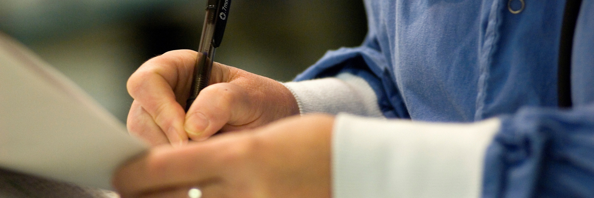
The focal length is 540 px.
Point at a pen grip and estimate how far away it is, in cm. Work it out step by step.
Location: (200, 76)
Endpoints: (187, 111), (211, 49)
Size in pixels = √((211 - 187)² + (111 - 49)²) = 66 px
Actual size ≈ 4.0 cm
Distance = focal length · actual size / size in pixels = 540 · 4.0 / 66 = 32.7 cm
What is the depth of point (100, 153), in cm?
19.6
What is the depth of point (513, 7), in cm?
26.8
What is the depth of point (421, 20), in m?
0.324
